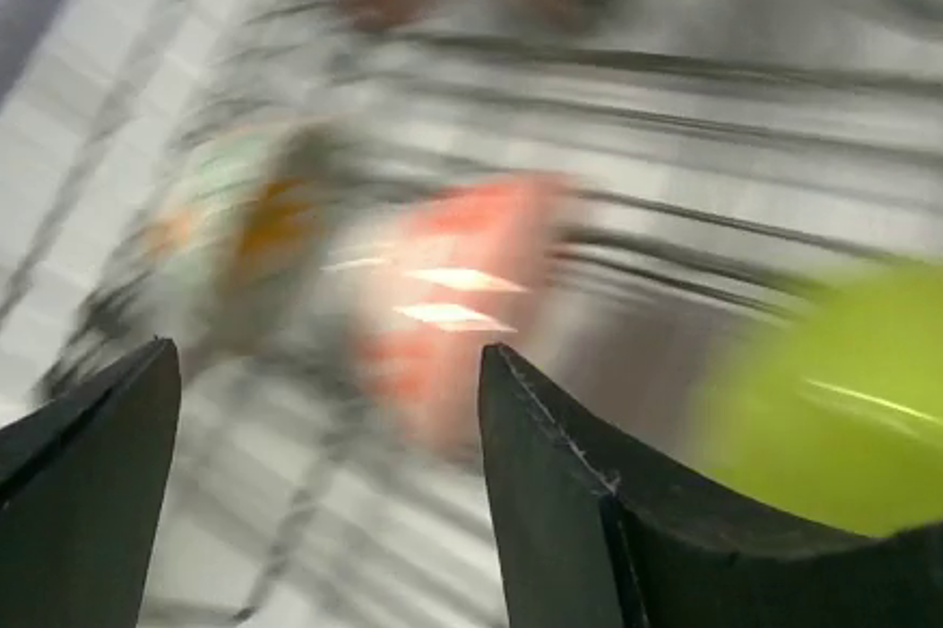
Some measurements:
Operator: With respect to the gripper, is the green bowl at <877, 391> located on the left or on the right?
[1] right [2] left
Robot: [1]
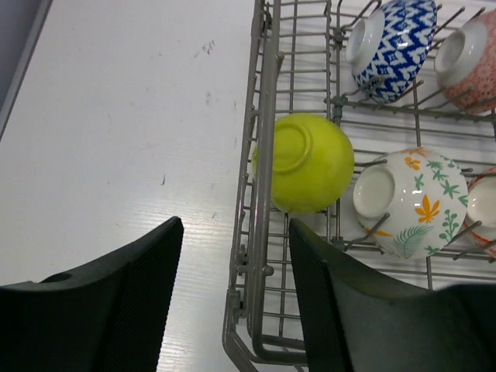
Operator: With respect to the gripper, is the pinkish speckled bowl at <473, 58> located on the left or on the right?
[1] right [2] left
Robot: [1]
